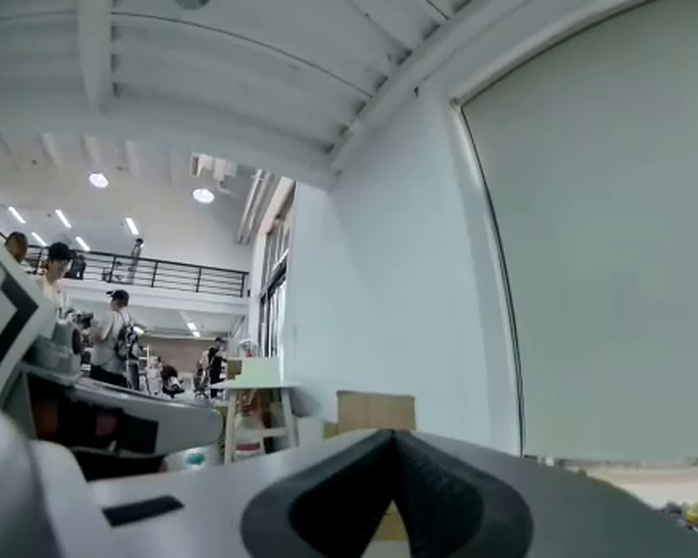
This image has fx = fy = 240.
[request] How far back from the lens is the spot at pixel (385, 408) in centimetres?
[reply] 101 centimeters
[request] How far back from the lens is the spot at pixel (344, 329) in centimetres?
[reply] 152 centimeters
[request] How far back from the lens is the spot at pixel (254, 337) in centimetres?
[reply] 560 centimeters
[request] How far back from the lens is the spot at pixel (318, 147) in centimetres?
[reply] 203 centimeters
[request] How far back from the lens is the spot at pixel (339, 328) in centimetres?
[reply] 157 centimeters
